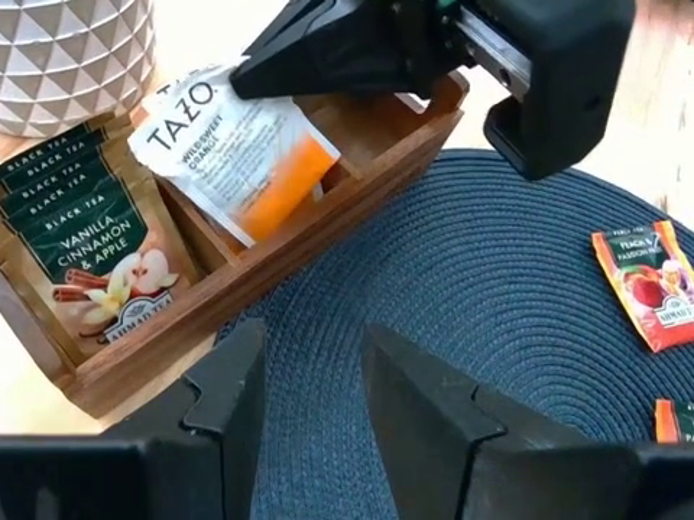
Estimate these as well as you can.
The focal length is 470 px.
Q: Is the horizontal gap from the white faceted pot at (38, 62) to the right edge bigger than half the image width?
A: yes
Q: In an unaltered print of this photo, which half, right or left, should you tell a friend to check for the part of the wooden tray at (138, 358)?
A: left
